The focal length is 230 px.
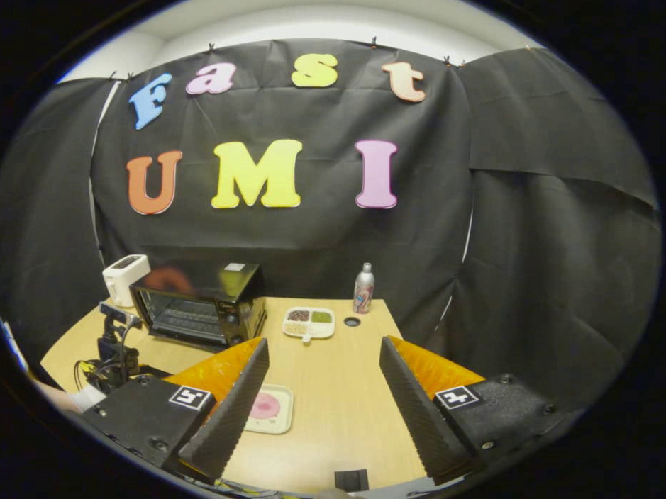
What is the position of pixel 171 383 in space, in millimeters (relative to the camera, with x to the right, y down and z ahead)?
(-70, 67, 62)

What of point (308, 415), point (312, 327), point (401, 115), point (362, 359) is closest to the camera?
point (308, 415)

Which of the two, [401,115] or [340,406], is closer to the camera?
[340,406]

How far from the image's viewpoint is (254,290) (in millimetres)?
595

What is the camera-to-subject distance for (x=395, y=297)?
94.4 centimetres

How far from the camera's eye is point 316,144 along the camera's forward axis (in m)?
0.770

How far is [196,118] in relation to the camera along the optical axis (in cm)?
67.9

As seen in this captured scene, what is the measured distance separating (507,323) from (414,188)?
0.685 meters

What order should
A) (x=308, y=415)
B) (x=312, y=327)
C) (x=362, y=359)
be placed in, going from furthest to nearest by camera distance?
(x=312, y=327) → (x=362, y=359) → (x=308, y=415)

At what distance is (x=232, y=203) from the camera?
0.799m

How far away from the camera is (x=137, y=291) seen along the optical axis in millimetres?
439

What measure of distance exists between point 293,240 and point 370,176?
1.327 feet

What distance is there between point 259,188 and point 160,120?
0.665 meters

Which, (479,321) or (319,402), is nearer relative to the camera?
(319,402)

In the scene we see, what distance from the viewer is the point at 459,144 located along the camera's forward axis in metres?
0.758

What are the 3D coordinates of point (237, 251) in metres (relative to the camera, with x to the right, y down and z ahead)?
(-0.384, 0.007, 0.851)

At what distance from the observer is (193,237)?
803mm

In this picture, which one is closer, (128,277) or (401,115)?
(128,277)

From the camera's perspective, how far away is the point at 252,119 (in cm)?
71.8

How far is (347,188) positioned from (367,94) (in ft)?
1.591

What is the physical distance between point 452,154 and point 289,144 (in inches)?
26.36

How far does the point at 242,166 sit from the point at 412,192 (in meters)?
0.670

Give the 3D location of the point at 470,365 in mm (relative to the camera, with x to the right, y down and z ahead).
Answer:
(589, 545, 696)
